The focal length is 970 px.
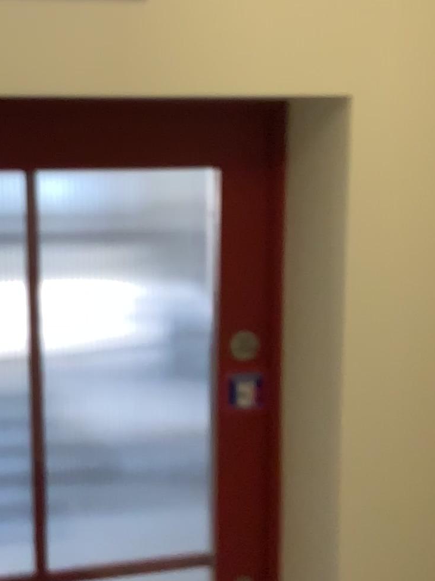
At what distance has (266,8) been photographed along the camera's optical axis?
157 centimetres

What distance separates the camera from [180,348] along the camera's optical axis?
132 inches

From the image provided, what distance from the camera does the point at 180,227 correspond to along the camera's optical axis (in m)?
3.40

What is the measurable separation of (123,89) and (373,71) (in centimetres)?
43

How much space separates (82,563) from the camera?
2184 millimetres

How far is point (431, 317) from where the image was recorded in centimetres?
176

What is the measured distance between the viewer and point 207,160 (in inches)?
76.5

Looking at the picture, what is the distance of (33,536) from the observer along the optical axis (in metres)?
2.09

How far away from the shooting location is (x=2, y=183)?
1.87m

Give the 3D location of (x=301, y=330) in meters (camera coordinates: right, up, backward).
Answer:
(0.17, -0.08, -1.93)

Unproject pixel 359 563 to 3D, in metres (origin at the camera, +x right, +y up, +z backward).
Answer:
(0.27, -0.51, -1.82)

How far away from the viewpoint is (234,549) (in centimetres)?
212

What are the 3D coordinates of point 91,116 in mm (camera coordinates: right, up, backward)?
(-244, 338, -1871)
